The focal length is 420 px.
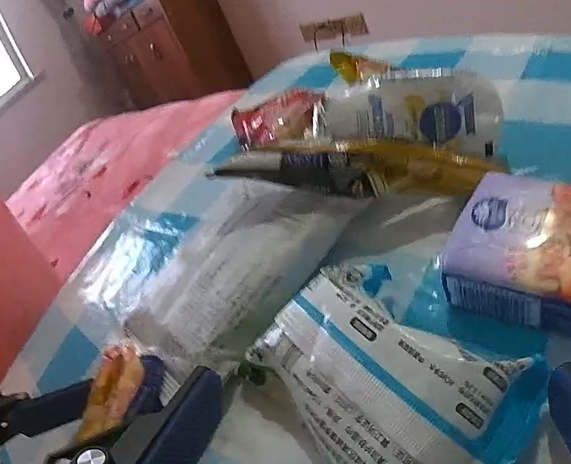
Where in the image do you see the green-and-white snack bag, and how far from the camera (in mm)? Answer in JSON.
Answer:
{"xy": [405, 416], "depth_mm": 99}

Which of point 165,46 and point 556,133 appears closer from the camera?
point 556,133

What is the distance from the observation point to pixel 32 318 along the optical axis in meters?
0.33

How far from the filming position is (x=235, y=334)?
0.17m

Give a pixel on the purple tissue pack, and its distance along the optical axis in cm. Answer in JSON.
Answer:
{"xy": [556, 259], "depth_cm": 11.3}

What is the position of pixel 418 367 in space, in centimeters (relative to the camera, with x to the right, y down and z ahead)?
(3.4, 3.6, 10.3)

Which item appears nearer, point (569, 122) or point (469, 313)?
point (469, 313)

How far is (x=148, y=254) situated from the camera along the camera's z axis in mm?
293

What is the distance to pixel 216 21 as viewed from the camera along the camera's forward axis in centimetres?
196.1

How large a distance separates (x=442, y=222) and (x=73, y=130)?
296.4cm

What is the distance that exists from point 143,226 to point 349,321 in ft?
0.81

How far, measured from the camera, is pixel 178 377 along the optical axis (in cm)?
17.3

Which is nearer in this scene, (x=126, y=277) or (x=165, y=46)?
(x=126, y=277)

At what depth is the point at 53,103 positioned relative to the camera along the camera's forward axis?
2461mm

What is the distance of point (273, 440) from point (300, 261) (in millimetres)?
77

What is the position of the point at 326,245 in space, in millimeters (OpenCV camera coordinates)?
(19, 6, 191)

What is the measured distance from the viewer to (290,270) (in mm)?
184

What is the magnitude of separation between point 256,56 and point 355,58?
1971 millimetres

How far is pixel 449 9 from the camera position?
1.22 meters
